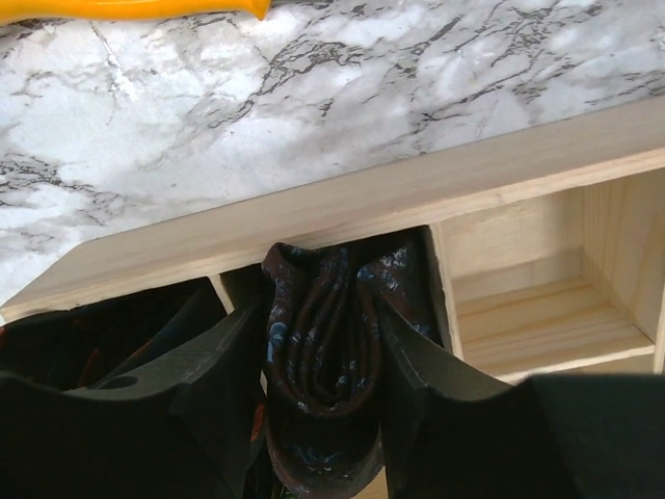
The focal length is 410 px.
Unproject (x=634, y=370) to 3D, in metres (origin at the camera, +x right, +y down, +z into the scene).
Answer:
(0.125, 0.049, 0.169)

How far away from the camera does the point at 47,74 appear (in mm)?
155

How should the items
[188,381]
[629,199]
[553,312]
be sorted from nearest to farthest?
1. [188,381]
2. [629,199]
3. [553,312]

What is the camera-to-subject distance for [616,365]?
0.579ft

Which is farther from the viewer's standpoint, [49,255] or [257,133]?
[49,255]

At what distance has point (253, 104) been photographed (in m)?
0.161

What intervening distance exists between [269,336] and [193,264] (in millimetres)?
36

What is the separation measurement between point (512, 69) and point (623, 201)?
0.214ft

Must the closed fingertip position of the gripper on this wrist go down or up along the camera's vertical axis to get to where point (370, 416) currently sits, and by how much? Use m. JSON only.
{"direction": "down", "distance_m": 0.027}

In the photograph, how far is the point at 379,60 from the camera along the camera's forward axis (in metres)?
0.154

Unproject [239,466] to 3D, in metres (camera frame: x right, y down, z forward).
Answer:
(-0.026, 0.056, 0.108)

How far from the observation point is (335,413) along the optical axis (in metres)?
0.112

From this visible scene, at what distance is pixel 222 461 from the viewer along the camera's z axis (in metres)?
0.093

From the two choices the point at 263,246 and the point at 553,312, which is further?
the point at 553,312

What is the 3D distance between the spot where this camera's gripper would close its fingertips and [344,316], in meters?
0.020

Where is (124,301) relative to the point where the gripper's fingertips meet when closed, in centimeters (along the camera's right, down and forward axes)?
(-7.4, -0.1, 0.5)

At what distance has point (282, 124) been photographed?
0.541 feet

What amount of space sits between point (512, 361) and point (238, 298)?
0.111 m

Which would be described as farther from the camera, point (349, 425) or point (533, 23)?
point (533, 23)

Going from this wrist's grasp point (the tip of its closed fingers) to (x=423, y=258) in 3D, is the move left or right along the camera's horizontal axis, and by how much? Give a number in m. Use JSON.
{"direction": "right", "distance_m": 0.037}

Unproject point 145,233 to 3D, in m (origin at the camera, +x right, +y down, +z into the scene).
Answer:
(-0.082, -0.009, 0.175)

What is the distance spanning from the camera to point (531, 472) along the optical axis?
36mm

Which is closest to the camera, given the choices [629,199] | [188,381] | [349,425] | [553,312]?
[188,381]

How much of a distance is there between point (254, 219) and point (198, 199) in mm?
42

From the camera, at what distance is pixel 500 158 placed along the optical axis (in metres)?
0.143

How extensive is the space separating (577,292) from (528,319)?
2.9 cm

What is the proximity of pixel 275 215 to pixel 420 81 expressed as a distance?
3.02 inches
